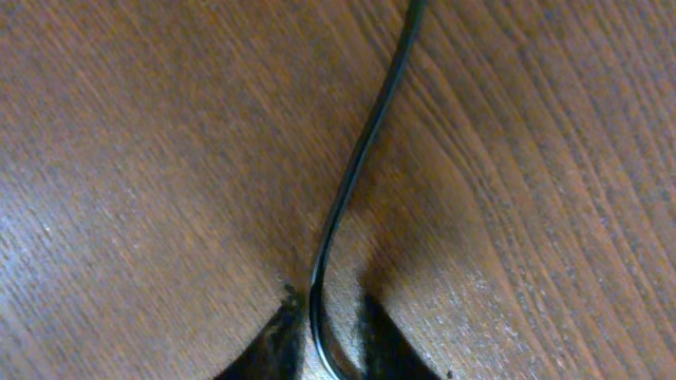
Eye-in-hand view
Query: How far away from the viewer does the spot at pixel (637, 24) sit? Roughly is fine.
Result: Approx. 84 mm
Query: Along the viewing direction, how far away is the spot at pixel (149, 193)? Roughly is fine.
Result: Approx. 96 mm
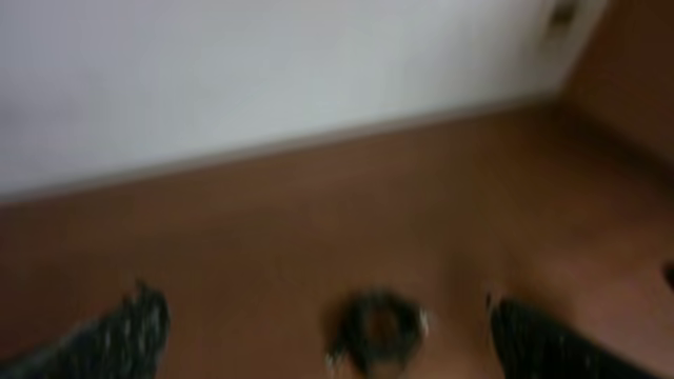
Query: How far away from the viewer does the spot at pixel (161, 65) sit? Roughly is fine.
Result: Approx. 500 mm
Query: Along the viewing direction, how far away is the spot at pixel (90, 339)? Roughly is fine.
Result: Approx. 65 mm
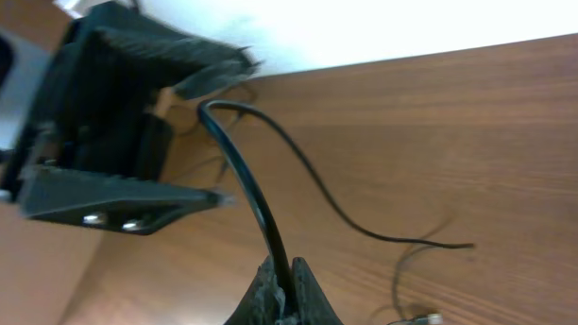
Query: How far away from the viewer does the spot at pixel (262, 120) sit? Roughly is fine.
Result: Approx. 733 mm
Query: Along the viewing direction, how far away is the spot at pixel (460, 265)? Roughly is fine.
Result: Approx. 384 mm
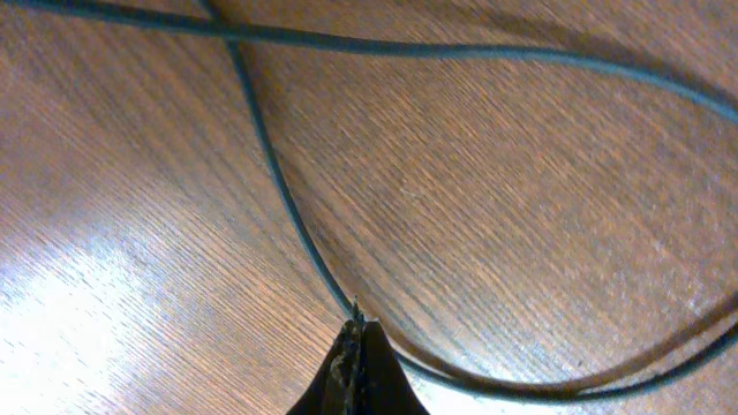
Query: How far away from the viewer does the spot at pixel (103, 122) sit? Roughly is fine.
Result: Approx. 142 mm
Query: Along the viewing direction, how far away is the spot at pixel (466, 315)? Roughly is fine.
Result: Approx. 141 mm
